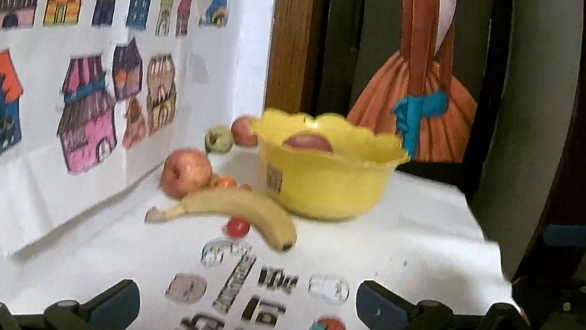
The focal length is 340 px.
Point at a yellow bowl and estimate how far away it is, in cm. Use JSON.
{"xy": [322, 186], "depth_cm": 37.4}
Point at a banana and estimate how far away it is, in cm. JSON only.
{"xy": [274, 223], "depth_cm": 36.9}
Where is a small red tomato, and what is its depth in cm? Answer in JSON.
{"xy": [238, 227], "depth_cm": 36.7}
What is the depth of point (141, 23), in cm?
33.5
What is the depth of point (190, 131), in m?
0.545
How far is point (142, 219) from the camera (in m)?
0.385
